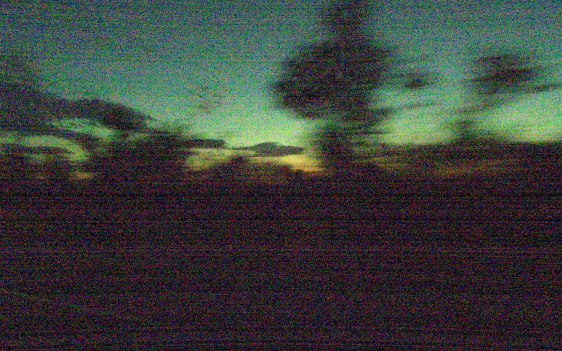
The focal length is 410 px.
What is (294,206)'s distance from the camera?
18779 millimetres

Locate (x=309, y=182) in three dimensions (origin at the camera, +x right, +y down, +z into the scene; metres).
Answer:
(1.23, 0.32, 17.81)

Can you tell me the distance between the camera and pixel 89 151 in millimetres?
26598

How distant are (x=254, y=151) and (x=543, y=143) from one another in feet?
40.7

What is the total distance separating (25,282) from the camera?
7.73 metres

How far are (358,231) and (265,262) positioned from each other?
221 inches

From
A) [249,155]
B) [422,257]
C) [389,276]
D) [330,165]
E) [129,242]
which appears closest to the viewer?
[389,276]

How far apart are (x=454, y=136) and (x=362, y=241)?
5.78 m

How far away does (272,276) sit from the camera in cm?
842

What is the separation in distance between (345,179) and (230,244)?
6.27m

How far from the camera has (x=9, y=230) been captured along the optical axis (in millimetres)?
21746

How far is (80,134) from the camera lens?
2615 cm

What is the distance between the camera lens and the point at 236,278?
8.20 m

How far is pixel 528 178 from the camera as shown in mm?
14003

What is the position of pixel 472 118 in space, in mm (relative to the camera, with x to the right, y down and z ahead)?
(7291, -2085, 16011)

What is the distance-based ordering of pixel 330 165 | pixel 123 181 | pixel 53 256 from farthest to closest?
pixel 123 181, pixel 330 165, pixel 53 256

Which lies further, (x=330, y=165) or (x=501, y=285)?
(x=330, y=165)

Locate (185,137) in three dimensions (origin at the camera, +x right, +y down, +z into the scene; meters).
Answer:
(-5.28, -2.01, 22.85)

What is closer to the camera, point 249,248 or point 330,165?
point 249,248

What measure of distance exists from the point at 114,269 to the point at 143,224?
7798 mm

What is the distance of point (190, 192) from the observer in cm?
2247

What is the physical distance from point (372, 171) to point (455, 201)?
3.44 metres

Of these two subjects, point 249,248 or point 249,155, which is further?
point 249,155
